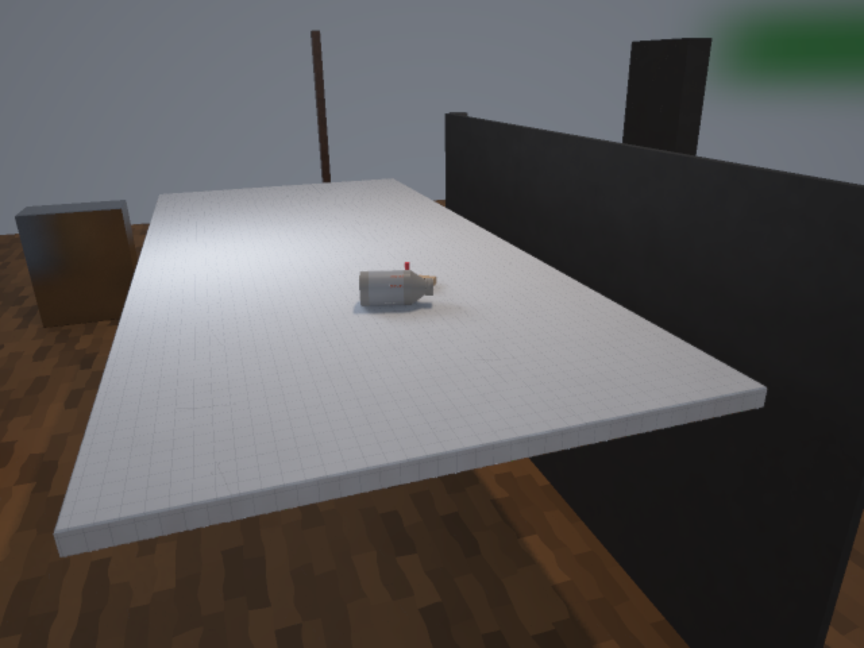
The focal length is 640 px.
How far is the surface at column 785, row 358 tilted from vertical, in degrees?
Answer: 0°
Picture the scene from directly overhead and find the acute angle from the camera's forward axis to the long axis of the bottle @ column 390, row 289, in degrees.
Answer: 88°
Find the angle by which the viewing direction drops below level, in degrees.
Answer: 22°
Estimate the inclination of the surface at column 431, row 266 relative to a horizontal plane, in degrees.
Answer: 0°
